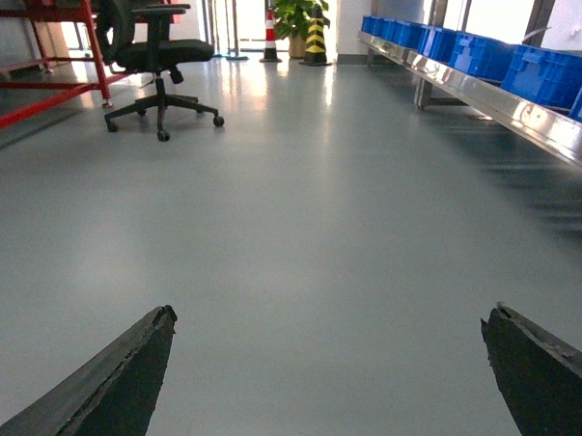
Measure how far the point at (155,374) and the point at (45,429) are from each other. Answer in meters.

around 0.029 meters

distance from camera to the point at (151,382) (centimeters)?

around 8.7 centimeters

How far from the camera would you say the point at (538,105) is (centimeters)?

around 116.8 centimeters

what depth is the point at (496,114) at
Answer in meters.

around 1.391 meters

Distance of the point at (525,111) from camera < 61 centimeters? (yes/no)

no

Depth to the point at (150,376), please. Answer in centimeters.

around 8.7 centimeters

